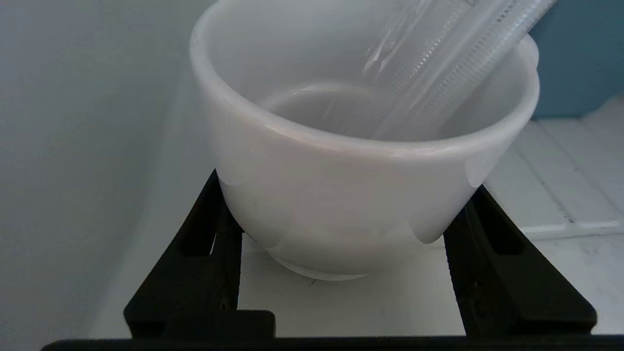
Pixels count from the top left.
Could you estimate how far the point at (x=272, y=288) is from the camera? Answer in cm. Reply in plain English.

The distance between the lens and the point at (x=272, y=288) is 13.9cm.

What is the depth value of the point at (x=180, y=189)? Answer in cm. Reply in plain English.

Looking through the camera, the point at (x=180, y=189) is about 16.9cm away.

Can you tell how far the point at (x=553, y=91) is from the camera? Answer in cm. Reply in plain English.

The distance between the lens and the point at (x=553, y=91) is 18.9cm.

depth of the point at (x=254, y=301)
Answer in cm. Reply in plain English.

The picture puts the point at (x=254, y=301) at a depth of 13.5cm.

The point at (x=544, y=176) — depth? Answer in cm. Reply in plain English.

The point at (x=544, y=176) appears at a camera distance of 18.6cm.

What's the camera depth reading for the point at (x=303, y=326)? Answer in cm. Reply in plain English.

The point at (x=303, y=326) is at a depth of 12.9cm.

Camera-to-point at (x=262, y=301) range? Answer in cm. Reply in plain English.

Measured from the camera, the point at (x=262, y=301) is 13.5cm away.

